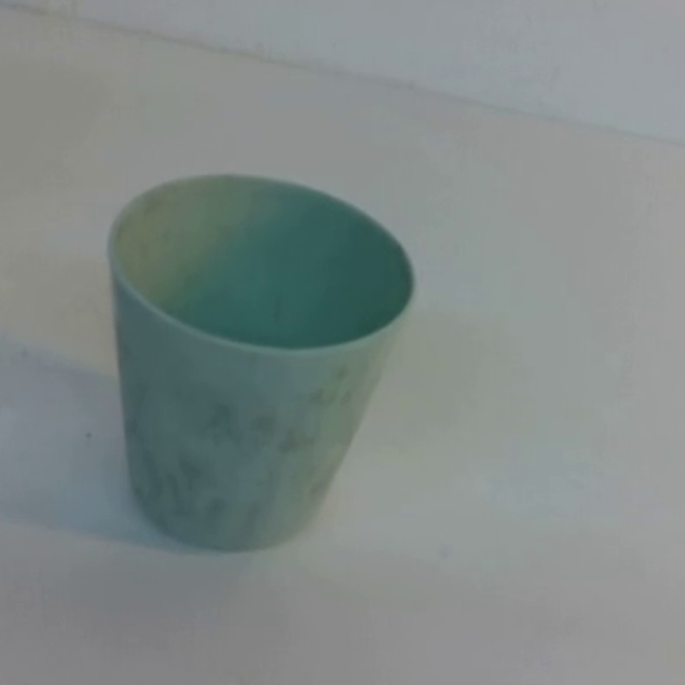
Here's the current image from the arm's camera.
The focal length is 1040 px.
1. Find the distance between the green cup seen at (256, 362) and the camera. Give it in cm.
I'd estimate 24.1 cm.
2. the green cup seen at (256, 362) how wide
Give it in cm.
Somewhere near 7.1 cm.
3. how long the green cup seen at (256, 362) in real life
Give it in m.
Roughly 0.106 m at its longest.
